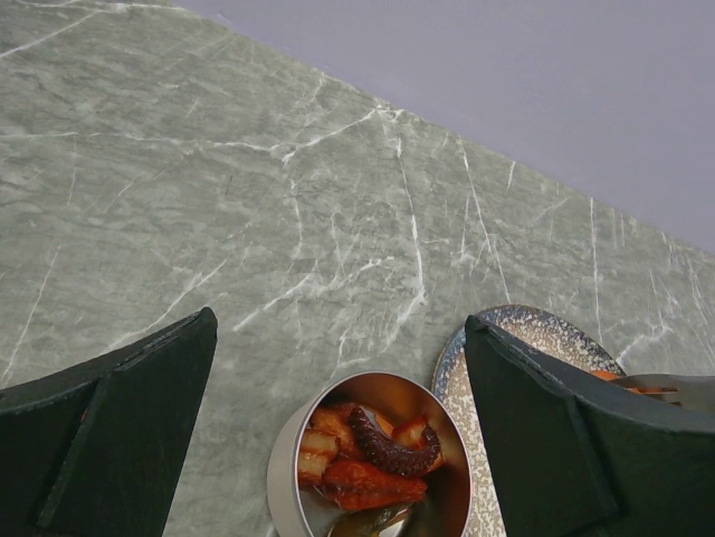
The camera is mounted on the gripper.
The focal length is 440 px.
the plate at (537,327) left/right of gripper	right
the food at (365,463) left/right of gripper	right
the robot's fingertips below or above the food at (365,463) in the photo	above
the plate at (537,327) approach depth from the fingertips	6.2 inches
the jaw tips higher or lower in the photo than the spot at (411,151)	lower
